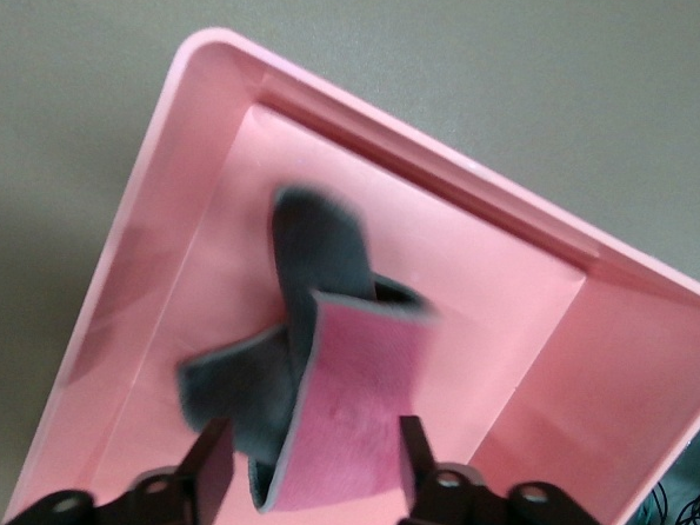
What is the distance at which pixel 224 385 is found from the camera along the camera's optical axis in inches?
9.72

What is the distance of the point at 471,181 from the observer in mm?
183

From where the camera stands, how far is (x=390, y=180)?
25.0 cm

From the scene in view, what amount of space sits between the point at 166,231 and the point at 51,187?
0.092 metres

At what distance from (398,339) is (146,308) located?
12.7 centimetres

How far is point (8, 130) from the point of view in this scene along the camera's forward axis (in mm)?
229

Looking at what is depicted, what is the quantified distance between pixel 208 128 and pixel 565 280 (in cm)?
21.8

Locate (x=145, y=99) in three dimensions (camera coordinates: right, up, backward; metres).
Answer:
(-0.104, 0.083, -0.230)

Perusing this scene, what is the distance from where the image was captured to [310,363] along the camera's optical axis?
0.747 ft

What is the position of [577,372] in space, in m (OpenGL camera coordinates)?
(0.127, -0.062, -0.253)

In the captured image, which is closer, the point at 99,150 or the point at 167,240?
the point at 167,240

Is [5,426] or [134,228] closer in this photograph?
[134,228]

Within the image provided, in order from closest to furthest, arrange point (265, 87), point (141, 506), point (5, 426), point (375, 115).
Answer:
point (141, 506), point (375, 115), point (265, 87), point (5, 426)

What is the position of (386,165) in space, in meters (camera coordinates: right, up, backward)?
(0.020, 0.052, -0.247)

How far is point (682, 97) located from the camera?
0.832 feet

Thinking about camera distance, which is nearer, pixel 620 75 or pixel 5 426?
pixel 620 75

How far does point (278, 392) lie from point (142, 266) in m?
0.103

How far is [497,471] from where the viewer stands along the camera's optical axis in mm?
280

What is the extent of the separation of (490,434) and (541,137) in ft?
0.620

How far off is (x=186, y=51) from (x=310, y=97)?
0.045 meters

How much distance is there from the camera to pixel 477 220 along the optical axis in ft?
0.857

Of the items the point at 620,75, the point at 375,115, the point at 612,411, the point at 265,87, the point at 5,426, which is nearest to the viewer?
the point at 375,115

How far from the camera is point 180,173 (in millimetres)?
181
